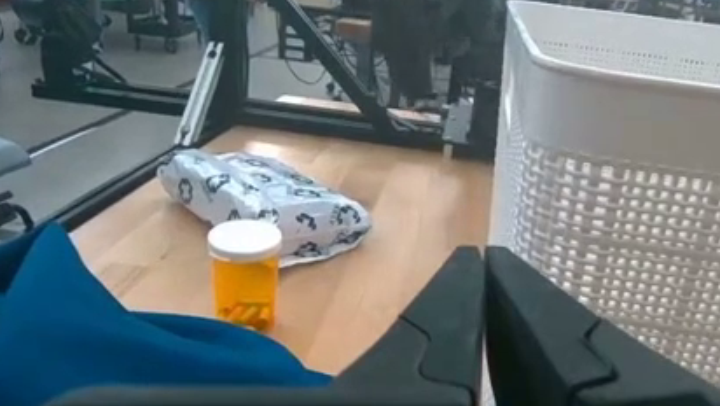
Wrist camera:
the spot at column 663, row 147 ↔ the spot at column 58, row 301 distance (inches):
7.2
depth to the spot at column 140, row 275 (inches):
17.2
depth of the spot at column 535, row 140 (inches):
6.2
the spot at column 586, row 266 to the spot at column 535, row 140 straight line (inches):
1.6
Euclidean distance the spot at column 544, row 373 to the spot at column 140, row 275 (inches):
16.3
